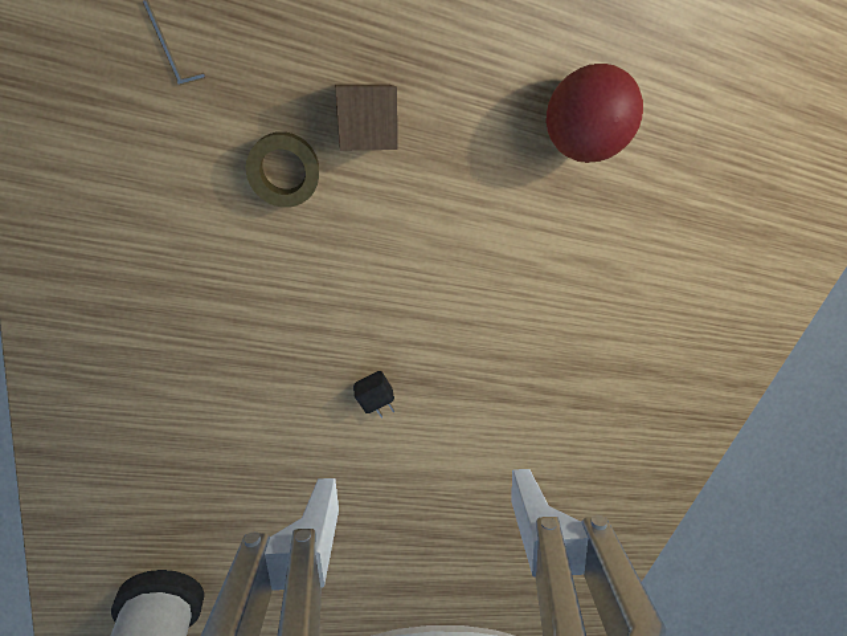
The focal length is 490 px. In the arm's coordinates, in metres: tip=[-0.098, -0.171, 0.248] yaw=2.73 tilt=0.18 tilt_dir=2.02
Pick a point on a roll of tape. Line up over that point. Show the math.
Roll of tape: pixel (270, 188)
Going straight down, the gripper lands at: (369, 246)
Error right in the picture ≈ -0.068 m
Error up in the picture ≈ 0.056 m
Picture right, in the arm's axes = (cos(yaw), sin(yaw)) = (cos(2.73), sin(2.73)) = (-0.916, 0.400)
Picture up, in the arm's axes = (-sin(yaw), cos(yaw)) = (-0.400, -0.916)
Move = error right × picture right + error up × picture up = -0.068 × (-0.916, 0.400) + 0.056 × (-0.400, -0.916) = (0.040, -0.078) m
Target = tip + move = (-0.098, -0.171) + (0.040, -0.078) = (-0.058, -0.249) m
Distance to move = √(0.040² + (-0.078)²) = 0.088 m
Lined up before moving (within 0.02 m)? 0.088 ≥ 0.02, so no
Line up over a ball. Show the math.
Ball: pixel (594, 113)
Going straight down, the gripper lands at: (369, 246)
Error right in the picture ≈ 0.155 m
Error up in the picture ≈ 0.102 m
Picture right, in the arm's axes = (cos(yaw), sin(yaw)) = (cos(2.73), sin(2.73)) = (-0.916, 0.400)
Picture up, in the arm's axes = (-sin(yaw), cos(yaw)) = (-0.400, -0.916)
Move = error right × picture right + error up × picture up = 0.155 × (-0.916, 0.400) + 0.102 × (-0.400, -0.916) = (-0.183, -0.031) m
Target = tip + move = (-0.098, -0.171) + (-0.183, -0.031) = (-0.281, -0.202) m
Distance to move = √((-0.183)² + (-0.031)²) = 0.186 m
Lined up before moving (within 0.02 m)? 0.186 ≥ 0.02, so no
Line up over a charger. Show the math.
Charger: pixel (373, 392)
Going straight down, the gripper lands at: (369, 246)
Error right in the picture ≈ -0.008 m
Error up in the picture ≈ -0.129 m
Picture right, in the arm's axes = (cos(yaw), sin(yaw)) = (cos(2.73), sin(2.73)) = (-0.916, 0.400)
Picture up, in the arm's axes = (-sin(yaw), cos(yaw)) = (-0.400, -0.916)
Move = error right × picture right + error up × picture up = -0.008 × (-0.916, 0.400) + (-0.129) × (-0.400, -0.916) = (0.059, 0.115) m
Target = tip + move = (-0.098, -0.171) + (0.059, 0.115) = (-0.039, -0.056) m
Distance to move = √(0.059² + 0.115²) = 0.129 m
Lined up before moving (within 0.02 m)? 0.129 ≥ 0.02, so no
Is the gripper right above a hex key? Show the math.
Hex key: pixel (168, 52)
Going straight down, the gripper lands at: (369, 246)
Error right in the picture ≈ -0.120 m
Error up in the picture ≈ 0.146 m
Picture right, in the arm's axes = (cos(yaw), sin(yaw)) = (cos(2.73), sin(2.73)) = (-0.916, 0.400)
Picture up, in the arm's axes = (-sin(yaw), cos(yaw)) = (-0.400, -0.916)
Move = error right × picture right + error up × picture up = -0.120 × (-0.916, 0.400) + 0.146 × (-0.400, -0.916) = (0.052, -0.182) m
Target = tip + move = (-0.098, -0.171) + (0.052, -0.182) = (-0.046, -0.353) m
Distance to move = √(0.052² + (-0.182)²) = 0.189 m
Lined up (within 0.02 m)? 0.189 ≥ 0.02, so no
